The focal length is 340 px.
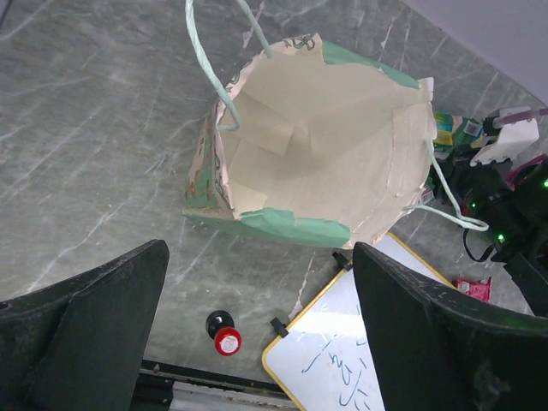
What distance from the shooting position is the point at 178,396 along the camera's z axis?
0.490 metres

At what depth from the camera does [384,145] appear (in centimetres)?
34.2

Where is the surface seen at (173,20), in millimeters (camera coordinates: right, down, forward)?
(-141, -264, 468)

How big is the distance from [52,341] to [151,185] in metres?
0.417

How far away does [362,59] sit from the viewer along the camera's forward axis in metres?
0.289

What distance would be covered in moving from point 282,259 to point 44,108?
15.31 inches

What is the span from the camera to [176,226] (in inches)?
18.96

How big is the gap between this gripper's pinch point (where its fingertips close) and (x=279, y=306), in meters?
0.419

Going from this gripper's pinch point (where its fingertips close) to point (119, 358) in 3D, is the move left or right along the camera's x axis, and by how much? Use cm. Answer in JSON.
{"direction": "left", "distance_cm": 4.9}

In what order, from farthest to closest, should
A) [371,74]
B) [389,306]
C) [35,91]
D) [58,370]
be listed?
[35,91]
[371,74]
[389,306]
[58,370]

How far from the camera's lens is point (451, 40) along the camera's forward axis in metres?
0.643

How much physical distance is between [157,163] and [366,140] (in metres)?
0.283

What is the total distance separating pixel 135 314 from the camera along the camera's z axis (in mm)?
116

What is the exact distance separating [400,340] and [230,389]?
50.5cm

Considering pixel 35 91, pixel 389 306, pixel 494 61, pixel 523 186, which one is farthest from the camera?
pixel 494 61

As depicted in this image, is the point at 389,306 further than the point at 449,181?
No

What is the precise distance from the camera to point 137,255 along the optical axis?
0.403 feet

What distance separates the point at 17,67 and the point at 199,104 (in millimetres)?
224

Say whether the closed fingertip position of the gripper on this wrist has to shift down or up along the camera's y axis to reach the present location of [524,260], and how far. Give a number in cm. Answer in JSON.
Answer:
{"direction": "down", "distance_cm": 4.1}

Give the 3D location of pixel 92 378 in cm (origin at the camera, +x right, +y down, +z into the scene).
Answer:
(-4.9, 4.6, 8.9)

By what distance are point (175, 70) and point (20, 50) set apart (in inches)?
7.21

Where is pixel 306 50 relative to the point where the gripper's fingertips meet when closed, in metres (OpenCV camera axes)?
(0.025, -0.147, 0.122)

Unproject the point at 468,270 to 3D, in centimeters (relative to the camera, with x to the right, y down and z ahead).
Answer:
(40.4, 12.9, 68.7)

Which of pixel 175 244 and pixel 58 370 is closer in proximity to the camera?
pixel 58 370

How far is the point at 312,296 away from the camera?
0.563 meters

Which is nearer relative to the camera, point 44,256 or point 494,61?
point 44,256

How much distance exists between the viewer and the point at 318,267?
1.851 feet
